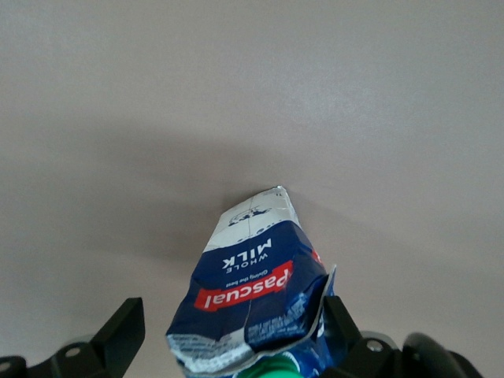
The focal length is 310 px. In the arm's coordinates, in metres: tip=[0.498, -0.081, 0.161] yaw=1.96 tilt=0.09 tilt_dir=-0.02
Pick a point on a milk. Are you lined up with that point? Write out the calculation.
Milk: at (252, 268)
Where the gripper would land: (233, 301)
Error right in the picture ≈ 0.010 m
Error up in the picture ≈ 0.010 m
Picture right, in the arm's axes = (cos(yaw), sin(yaw)) = (cos(1.96), sin(1.96)) = (-0.379, 0.925)
Picture up, in the arm's axes = (-sin(yaw), cos(yaw)) = (-0.925, -0.379)
Move = error right × picture right + error up × picture up = 0.010 × (-0.379, 0.925) + 0.010 × (-0.925, -0.379) = (-0.013, 0.005) m
New position = tip + move = (0.498, -0.081) + (-0.013, 0.005) = (0.485, -0.076) m
Length of the move = √((-0.013)² + 0.005²) = 0.014 m
Lined up (within 0.02 m)? 0.014 < 0.02, so yes
